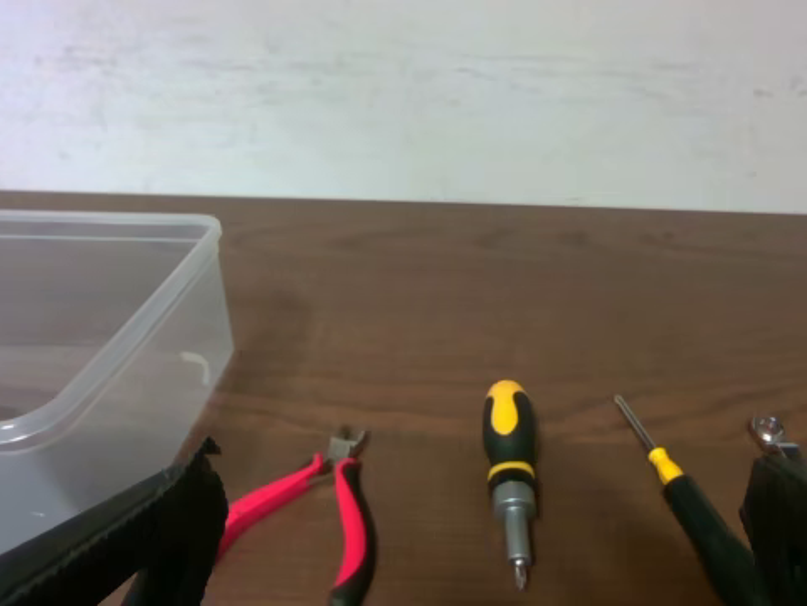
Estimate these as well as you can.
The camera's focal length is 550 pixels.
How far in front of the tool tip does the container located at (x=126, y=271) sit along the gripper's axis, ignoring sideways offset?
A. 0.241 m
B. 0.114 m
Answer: A
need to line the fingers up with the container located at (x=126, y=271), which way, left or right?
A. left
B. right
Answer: A
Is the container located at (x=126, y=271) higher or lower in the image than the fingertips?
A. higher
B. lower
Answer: A
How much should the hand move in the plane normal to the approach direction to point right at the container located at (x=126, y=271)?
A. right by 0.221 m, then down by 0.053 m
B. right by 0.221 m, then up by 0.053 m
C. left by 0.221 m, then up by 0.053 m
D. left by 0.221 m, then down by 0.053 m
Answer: D
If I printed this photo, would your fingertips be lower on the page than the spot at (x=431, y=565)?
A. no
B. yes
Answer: A
